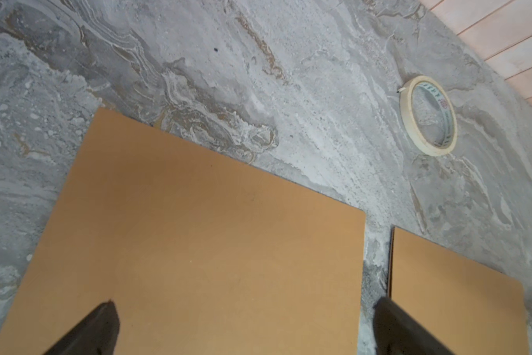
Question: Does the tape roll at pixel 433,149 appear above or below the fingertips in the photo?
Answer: Above.

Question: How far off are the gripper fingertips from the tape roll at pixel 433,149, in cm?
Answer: 30.2 cm.

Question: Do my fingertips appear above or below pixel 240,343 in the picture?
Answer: Above.

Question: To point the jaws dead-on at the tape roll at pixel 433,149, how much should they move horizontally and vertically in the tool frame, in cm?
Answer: Right: 21.6 cm and down: 3.4 cm.

